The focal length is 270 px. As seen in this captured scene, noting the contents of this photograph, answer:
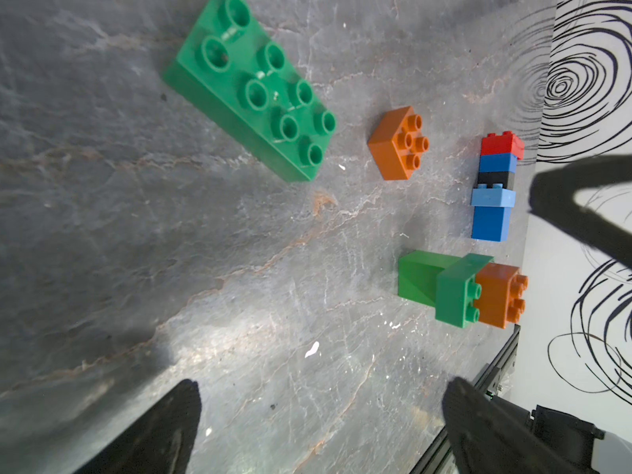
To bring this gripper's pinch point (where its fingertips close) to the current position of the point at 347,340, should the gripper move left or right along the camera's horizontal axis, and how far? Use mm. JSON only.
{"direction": "right", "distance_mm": 20}

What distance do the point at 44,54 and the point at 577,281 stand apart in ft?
2.68

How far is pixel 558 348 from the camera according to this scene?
594mm

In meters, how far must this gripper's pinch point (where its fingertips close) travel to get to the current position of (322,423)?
0.10

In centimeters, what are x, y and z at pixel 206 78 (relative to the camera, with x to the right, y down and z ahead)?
(-3.5, -4.7, 8.6)

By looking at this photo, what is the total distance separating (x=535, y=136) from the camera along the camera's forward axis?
0.53 meters

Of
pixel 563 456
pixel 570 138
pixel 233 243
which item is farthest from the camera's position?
pixel 570 138

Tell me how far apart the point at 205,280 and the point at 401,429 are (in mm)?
252

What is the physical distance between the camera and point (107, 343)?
0.09m

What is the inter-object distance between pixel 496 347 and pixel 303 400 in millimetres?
505

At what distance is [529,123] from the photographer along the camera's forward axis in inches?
18.81

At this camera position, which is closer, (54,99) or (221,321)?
(54,99)

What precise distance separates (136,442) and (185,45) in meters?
0.10

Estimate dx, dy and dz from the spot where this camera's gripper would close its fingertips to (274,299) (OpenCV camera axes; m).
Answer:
(-0.023, -0.021, 0.042)

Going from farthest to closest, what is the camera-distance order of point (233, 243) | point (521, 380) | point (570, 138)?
1. point (521, 380)
2. point (570, 138)
3. point (233, 243)

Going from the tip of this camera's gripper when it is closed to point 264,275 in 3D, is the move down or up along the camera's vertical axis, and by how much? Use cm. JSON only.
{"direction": "up", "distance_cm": 3.4}

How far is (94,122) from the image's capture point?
0.273 feet

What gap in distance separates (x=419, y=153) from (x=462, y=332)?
274 mm

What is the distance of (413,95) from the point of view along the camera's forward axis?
0.676 feet

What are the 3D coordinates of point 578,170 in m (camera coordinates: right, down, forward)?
(0.107, -0.025, 0.107)

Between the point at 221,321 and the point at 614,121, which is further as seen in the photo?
the point at 614,121

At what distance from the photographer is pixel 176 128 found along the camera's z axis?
3.87 inches

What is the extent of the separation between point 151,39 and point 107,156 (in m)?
0.04

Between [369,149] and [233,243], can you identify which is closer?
[233,243]

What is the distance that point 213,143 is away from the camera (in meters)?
0.11

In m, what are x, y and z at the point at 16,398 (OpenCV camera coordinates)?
(-0.087, 0.044, 0.078)

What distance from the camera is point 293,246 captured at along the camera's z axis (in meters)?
0.14
